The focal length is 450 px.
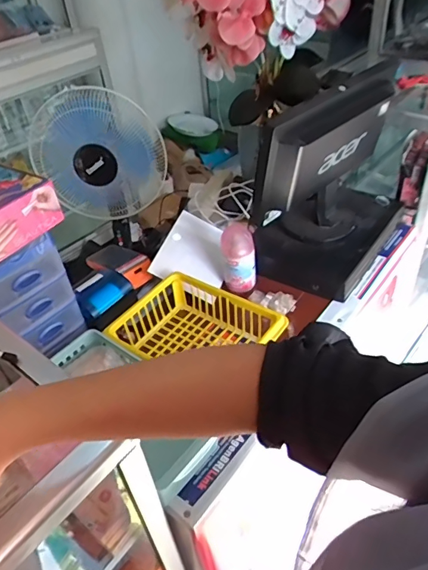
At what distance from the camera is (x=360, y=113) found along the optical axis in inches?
30.95

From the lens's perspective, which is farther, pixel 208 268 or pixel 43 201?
pixel 208 268

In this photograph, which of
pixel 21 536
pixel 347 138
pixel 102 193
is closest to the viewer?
pixel 21 536

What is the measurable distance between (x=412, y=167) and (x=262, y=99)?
35.5 cm

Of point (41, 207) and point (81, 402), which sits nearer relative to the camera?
point (81, 402)

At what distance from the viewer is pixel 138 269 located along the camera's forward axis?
0.915 metres

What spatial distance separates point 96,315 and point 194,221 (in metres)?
0.320

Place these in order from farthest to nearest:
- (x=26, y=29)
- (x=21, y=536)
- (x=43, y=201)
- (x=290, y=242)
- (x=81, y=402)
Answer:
(x=26, y=29), (x=290, y=242), (x=43, y=201), (x=21, y=536), (x=81, y=402)

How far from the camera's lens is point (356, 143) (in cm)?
81.8

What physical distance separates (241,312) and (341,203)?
345 mm

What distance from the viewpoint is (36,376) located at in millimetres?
492

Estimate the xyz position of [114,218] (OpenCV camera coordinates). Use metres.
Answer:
(-0.339, -0.228, 1.532)

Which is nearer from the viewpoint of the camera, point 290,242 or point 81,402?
point 81,402

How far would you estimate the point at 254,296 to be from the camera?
2.895 feet

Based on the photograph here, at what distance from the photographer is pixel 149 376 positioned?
14.24 inches

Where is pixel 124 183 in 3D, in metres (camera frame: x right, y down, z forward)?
(-0.432, -0.493, 2.191)

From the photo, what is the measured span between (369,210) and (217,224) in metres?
0.344

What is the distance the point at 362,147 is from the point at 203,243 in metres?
0.362

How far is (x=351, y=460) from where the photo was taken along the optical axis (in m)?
0.325

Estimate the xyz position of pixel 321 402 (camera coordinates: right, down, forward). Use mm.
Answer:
(80, 88, 336)

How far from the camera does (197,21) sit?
92.4cm

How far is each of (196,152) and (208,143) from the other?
100mm

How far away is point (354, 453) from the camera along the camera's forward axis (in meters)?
0.321
